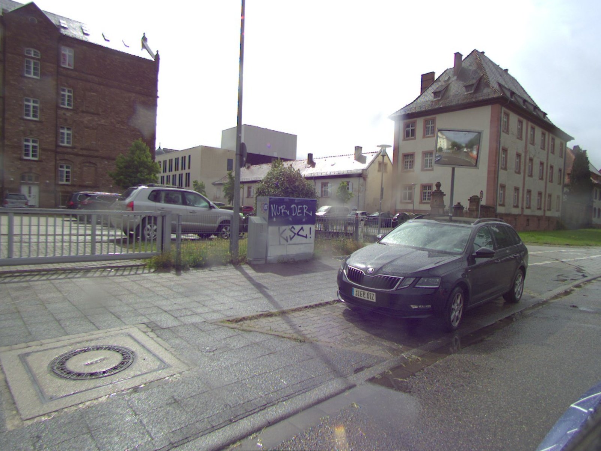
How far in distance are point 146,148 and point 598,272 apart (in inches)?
1404

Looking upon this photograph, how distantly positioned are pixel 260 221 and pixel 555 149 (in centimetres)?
4966

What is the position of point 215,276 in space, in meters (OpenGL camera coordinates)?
(-1.66, -0.95, -7.23)

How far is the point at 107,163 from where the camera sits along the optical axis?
4015 centimetres

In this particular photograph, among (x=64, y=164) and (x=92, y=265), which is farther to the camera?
(x=64, y=164)

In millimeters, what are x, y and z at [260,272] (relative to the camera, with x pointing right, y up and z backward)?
(-864, -970, -7958)

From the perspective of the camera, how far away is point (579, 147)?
233ft

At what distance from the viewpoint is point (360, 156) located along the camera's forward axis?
4877 centimetres

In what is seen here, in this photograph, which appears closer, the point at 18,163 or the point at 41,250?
the point at 41,250

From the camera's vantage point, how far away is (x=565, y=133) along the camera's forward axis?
47.2 m

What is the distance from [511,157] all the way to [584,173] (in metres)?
33.4

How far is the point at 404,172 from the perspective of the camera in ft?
135

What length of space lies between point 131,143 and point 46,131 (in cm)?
883

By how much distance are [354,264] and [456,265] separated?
1.35m

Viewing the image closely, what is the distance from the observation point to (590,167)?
59436 mm

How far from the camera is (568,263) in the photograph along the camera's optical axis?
42.0 ft

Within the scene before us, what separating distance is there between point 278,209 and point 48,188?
120 ft

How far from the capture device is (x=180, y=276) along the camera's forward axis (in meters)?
7.08

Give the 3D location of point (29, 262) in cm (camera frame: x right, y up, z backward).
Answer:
(-496, -66, -661)

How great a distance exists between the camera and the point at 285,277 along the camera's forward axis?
7500 mm

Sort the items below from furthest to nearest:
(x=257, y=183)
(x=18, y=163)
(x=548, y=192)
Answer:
(x=548, y=192)
(x=18, y=163)
(x=257, y=183)

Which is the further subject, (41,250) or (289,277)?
(41,250)

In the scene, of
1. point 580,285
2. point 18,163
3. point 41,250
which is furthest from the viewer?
point 18,163
